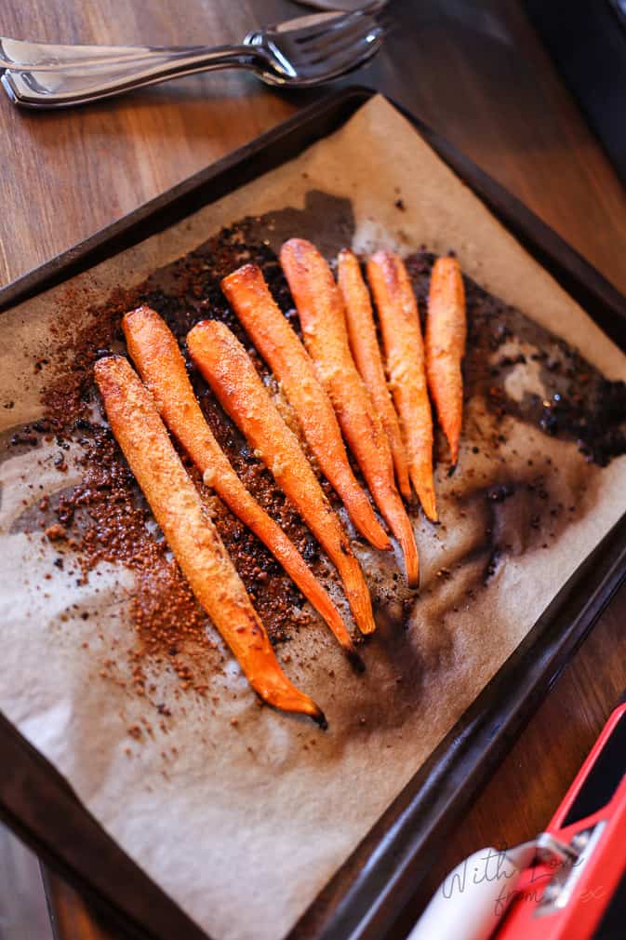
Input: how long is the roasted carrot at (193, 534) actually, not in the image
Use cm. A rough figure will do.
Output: 16 centimetres
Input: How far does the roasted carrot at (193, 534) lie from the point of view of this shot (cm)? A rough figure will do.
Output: 40 centimetres
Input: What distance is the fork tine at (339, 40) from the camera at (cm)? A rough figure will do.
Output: 53 centimetres
